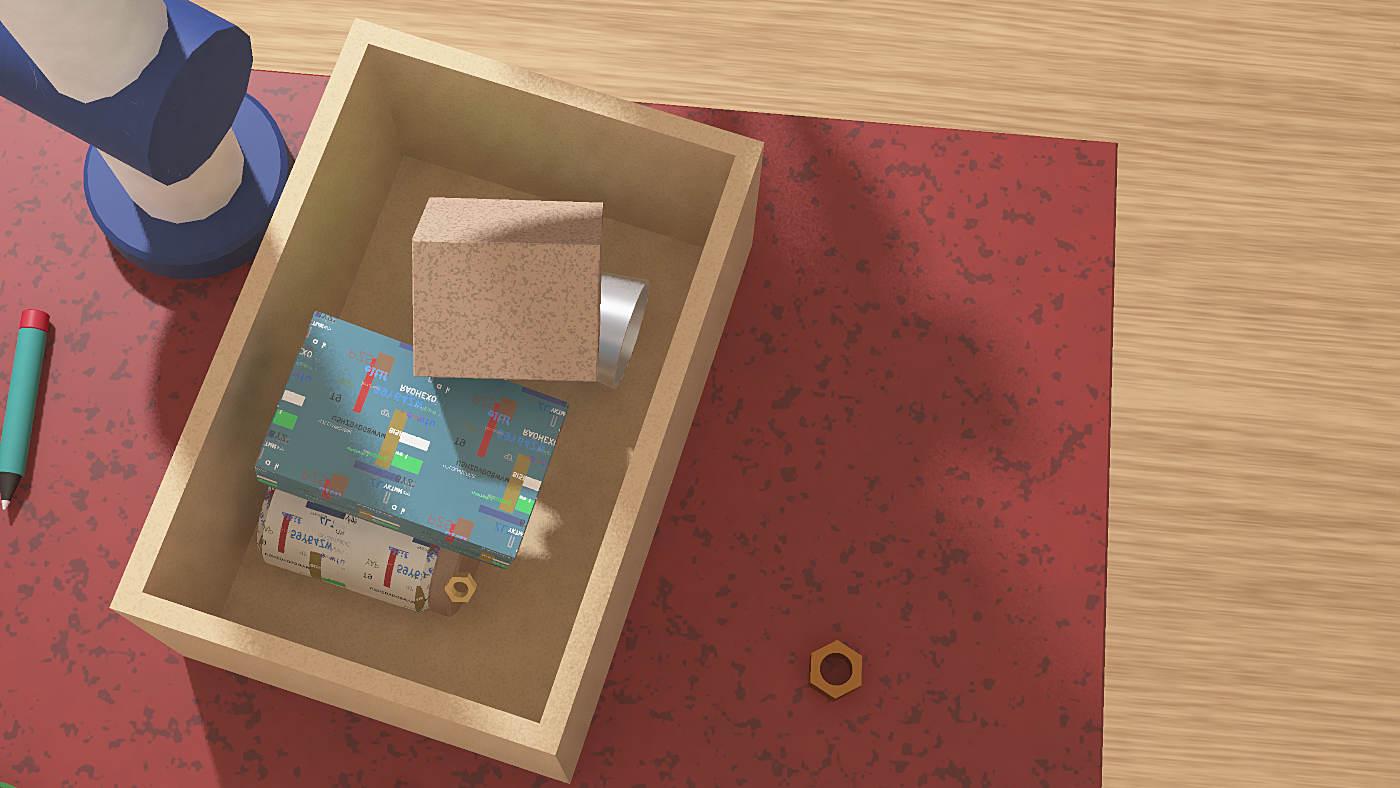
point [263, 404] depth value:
1.19 m
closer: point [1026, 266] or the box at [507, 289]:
the box at [507, 289]
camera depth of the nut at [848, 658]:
1.22 m
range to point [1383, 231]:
2.31 m
